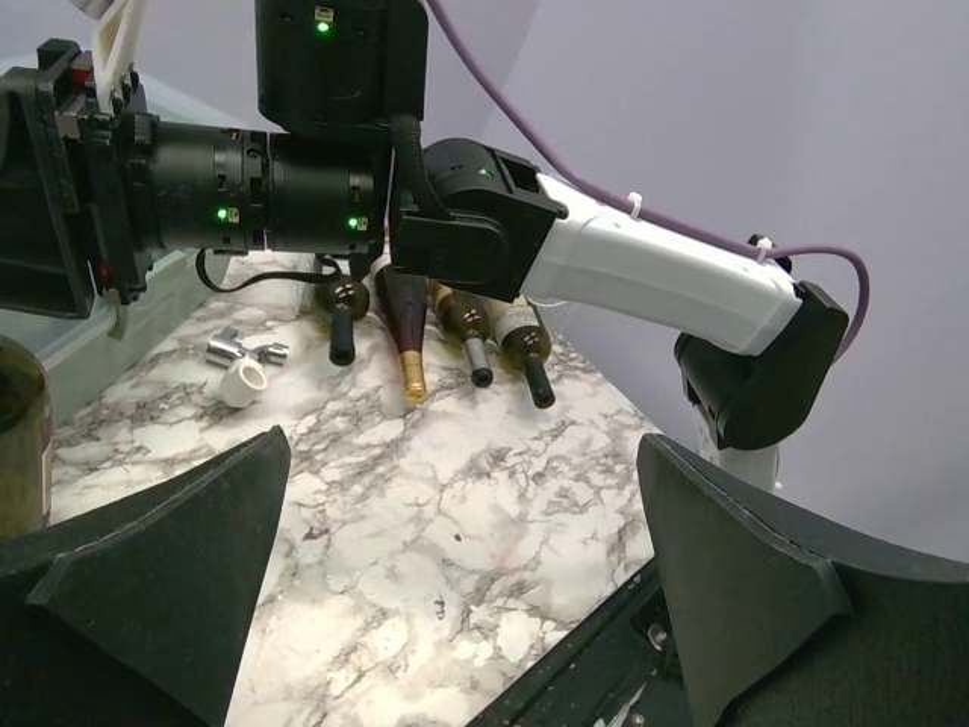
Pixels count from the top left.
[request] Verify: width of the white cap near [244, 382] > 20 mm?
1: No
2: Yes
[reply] 2
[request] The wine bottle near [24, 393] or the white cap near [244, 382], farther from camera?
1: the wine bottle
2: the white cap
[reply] 2
